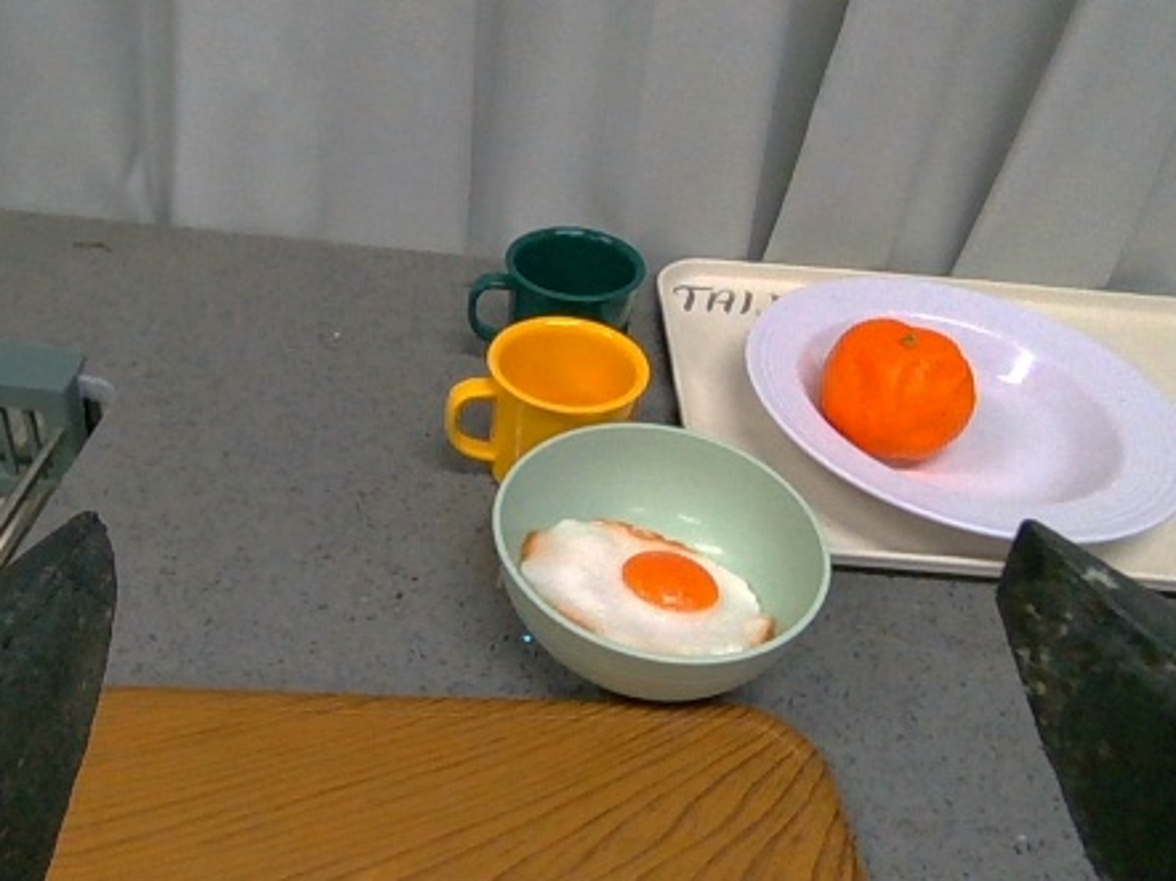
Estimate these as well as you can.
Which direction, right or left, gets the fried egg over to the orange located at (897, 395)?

right

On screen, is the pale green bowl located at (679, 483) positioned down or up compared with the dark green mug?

down

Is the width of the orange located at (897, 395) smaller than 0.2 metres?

Yes

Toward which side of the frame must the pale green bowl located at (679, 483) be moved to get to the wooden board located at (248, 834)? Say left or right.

left

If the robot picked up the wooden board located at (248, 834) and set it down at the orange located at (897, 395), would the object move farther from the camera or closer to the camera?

farther

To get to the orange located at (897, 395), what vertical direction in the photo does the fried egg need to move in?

up

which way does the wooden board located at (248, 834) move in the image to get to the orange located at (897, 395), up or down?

up

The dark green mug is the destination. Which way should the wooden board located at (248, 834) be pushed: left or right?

right

